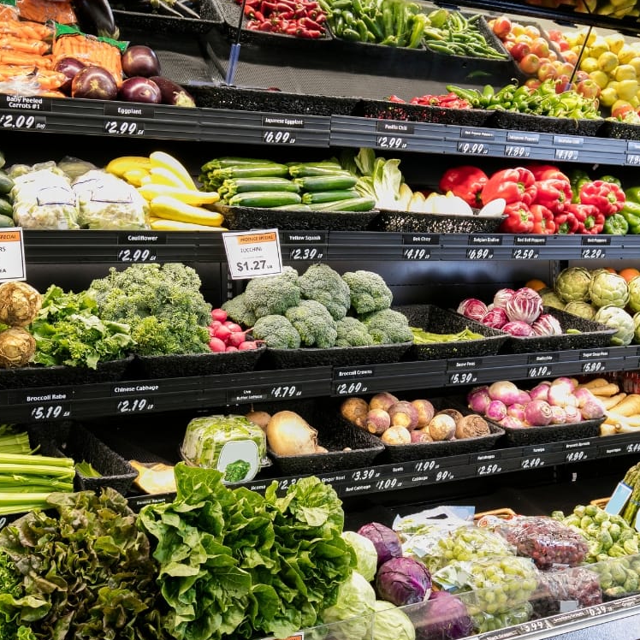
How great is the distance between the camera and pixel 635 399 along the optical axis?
4188 millimetres

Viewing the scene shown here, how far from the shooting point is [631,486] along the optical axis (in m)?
3.38

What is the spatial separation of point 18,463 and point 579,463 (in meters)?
2.95

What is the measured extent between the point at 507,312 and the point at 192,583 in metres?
2.28

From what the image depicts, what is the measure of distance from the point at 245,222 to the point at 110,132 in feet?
1.88

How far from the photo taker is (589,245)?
3.83m

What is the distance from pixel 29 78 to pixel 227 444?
1.36m

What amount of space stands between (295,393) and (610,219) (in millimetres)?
1920

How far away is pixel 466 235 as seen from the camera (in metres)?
3.42

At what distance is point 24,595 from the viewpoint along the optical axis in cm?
188

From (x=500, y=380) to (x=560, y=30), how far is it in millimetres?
1753

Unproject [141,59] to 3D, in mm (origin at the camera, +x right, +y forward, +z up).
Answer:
(-606, 2803, 885)

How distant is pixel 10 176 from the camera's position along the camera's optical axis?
2.72m

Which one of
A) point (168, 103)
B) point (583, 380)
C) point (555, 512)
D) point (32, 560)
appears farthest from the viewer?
point (583, 380)

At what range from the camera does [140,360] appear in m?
2.68

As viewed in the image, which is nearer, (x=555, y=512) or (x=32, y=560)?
(x=32, y=560)

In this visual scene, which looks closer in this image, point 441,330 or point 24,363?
point 24,363

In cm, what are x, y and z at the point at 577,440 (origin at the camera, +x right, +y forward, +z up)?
(113, 376, -53)

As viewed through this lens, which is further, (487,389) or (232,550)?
(487,389)

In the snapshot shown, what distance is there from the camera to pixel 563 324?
3936 millimetres

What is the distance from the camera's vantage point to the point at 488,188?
370cm

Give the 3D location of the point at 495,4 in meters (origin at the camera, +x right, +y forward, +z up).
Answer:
(0.56, 2.69, 1.01)

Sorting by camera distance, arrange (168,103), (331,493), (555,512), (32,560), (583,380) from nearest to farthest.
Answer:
(32,560), (331,493), (168,103), (555,512), (583,380)
